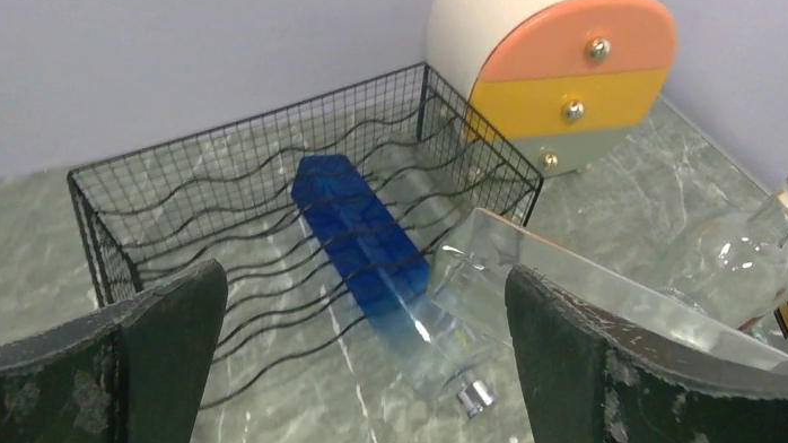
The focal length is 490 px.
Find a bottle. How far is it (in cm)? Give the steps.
Location: (437, 349)
Opposite edges: (298, 166), (484, 409)
Apparent size = √((484 - 298)² + (409 - 166)²) = 306 px
True size ≈ 31.1 cm
Depth = focal length · true size / apparent size = 490 · 31.1 / 306 = 49.8 cm
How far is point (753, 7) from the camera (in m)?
0.66
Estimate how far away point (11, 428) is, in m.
0.06
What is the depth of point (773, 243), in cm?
37.8
